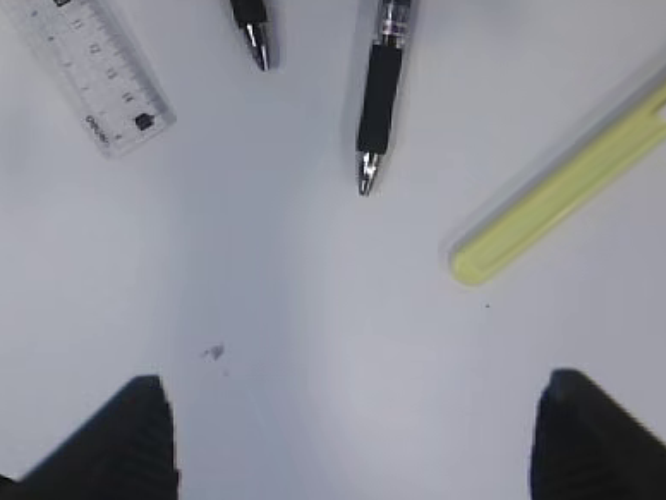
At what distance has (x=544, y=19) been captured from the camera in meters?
0.30

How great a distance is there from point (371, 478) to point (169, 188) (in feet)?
0.45

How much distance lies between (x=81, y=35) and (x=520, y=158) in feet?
0.54

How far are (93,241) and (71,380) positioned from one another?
0.179 feet

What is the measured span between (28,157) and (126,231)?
0.04m

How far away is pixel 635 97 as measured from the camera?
30.7cm

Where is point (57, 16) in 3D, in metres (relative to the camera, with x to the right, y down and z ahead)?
(-0.097, -0.082, 0.299)

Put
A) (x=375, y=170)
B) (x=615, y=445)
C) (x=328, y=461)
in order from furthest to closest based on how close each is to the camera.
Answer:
(x=328, y=461) → (x=375, y=170) → (x=615, y=445)

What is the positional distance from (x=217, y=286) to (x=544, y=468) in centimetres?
22.0

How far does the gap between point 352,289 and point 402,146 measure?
0.06 meters

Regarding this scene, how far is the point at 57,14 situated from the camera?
298mm

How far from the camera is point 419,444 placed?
330mm

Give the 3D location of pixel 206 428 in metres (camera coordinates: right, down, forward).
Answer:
(-0.048, 0.069, 0.330)

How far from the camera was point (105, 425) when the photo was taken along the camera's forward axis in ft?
0.33

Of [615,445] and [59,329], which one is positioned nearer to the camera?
[615,445]

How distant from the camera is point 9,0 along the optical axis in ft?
0.98

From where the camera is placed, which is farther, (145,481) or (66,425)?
(66,425)

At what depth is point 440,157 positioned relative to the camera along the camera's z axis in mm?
311

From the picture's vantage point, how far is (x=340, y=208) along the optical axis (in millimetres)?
315

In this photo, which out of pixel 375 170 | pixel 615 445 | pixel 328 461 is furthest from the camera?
pixel 328 461

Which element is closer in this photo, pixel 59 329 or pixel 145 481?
pixel 145 481

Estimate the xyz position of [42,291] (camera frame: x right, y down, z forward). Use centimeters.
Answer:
(-10.9, 1.5, 32.1)

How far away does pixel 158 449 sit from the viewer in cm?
10.7
